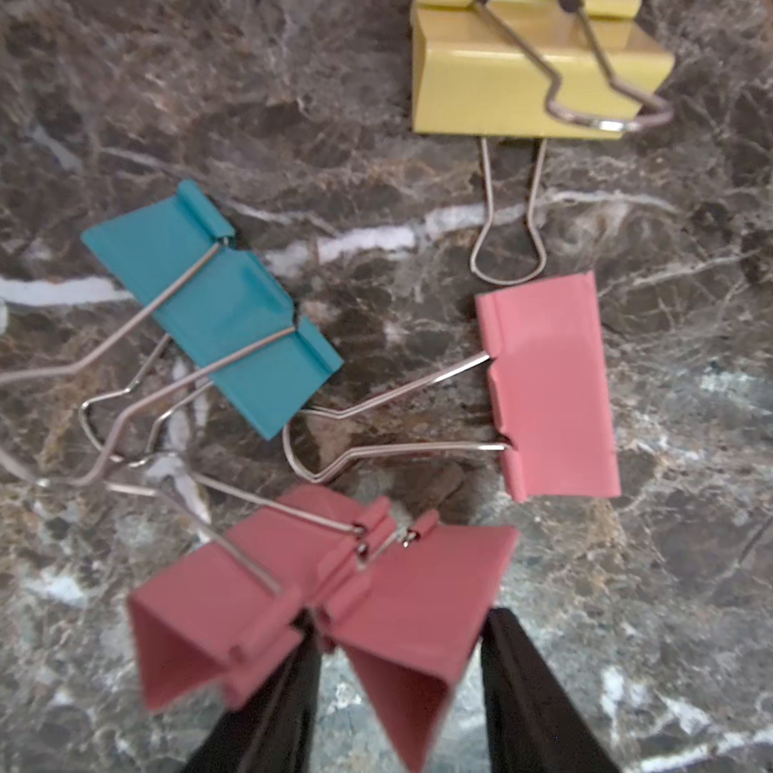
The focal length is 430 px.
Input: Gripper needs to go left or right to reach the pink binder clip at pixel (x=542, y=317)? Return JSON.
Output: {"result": "right"}
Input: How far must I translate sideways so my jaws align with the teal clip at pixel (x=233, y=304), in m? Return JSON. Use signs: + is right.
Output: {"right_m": -0.037}
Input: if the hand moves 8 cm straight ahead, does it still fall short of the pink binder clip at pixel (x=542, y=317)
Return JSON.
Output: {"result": false}
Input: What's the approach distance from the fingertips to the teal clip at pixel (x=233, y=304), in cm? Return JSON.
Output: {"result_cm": 3.0}
